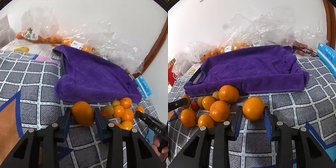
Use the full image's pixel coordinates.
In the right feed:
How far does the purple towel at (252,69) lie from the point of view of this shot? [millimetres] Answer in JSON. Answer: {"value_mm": 228}
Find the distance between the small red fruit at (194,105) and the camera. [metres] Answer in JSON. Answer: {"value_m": 0.151}
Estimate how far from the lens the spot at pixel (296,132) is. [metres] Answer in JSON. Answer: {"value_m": 0.060}
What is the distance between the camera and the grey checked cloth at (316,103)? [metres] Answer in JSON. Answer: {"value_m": 0.112}
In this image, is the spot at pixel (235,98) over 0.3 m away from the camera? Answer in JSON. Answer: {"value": false}
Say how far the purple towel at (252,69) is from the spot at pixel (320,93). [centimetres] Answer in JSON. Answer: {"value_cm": 18.9}
